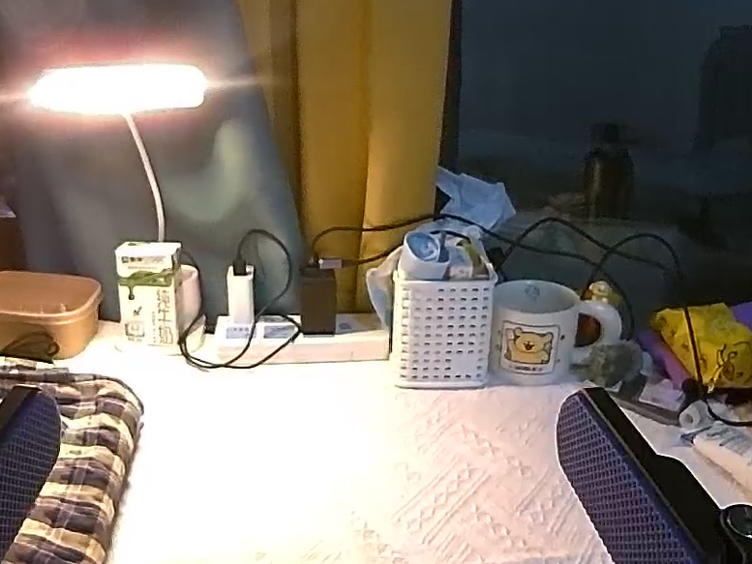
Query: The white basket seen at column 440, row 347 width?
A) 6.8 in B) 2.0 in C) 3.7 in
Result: C
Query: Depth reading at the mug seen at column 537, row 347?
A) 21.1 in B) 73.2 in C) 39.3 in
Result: A
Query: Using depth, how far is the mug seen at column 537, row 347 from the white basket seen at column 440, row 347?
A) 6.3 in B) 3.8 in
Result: B
